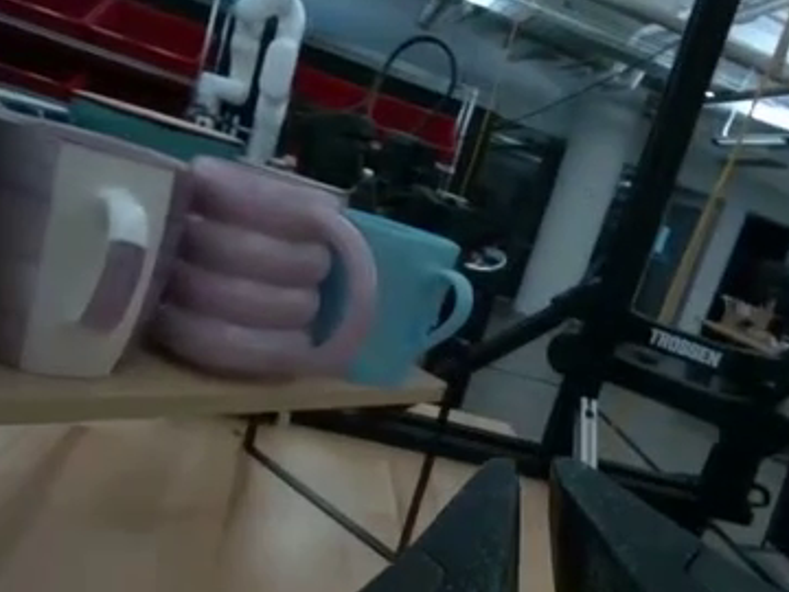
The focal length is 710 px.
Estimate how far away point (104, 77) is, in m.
3.500
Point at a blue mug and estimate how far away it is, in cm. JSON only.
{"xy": [415, 255], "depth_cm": 41.8}
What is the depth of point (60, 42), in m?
3.446
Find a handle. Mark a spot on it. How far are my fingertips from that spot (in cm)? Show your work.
Where the fingertips would meet: pixel (542, 494), depth ≈ 11.0 cm
Handle: pixel (128, 220), depth ≈ 27.4 cm
Forward = object depth − fingertip depth = 27.4 − 11.0 = 16.4 cm
Right of the fingertips ≈ -14.5 cm
Down from the fingertips ≈ -7.7 cm
Distance = √(forward² + right² + down²) = √(16.4² + (-14.5)² + (-7.7)²) = 23.2 cm
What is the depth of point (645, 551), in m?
0.073
